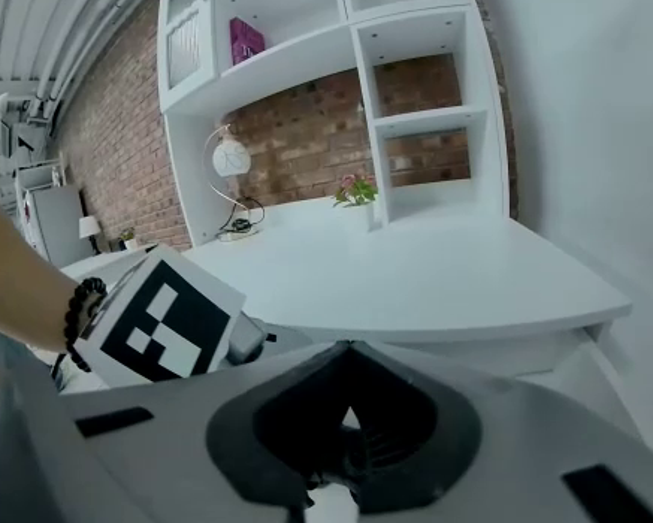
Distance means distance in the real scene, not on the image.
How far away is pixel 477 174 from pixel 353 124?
483mm

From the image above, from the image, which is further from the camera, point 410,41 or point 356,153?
point 356,153

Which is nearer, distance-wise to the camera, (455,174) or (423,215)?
(423,215)

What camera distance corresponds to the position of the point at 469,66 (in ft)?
1.23

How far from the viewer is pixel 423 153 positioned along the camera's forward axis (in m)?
0.71

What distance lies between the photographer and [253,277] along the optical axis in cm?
42.8

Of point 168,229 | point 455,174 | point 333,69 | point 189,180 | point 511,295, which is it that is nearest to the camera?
point 511,295

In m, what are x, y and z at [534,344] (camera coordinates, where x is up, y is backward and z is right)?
(-0.090, -0.169, 0.205)

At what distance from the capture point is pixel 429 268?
0.32m

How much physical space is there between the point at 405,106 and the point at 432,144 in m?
0.17

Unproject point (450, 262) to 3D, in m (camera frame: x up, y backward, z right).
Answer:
(-0.004, -0.315, 0.189)

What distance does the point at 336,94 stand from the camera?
72.2 cm

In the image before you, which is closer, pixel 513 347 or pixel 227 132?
pixel 513 347

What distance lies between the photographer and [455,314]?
0.21 meters

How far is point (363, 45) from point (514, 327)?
0.66 m

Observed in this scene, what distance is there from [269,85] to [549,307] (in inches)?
37.04

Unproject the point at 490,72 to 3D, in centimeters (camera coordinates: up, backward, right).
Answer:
(40.3, -31.0, 34.8)

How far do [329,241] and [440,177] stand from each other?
507 mm

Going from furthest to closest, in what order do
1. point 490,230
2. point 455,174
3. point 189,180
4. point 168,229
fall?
point 168,229, point 189,180, point 455,174, point 490,230

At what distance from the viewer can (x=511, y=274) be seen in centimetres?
23.9

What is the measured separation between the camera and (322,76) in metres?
0.65

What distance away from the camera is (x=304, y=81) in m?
0.67

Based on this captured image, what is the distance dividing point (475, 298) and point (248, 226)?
794mm
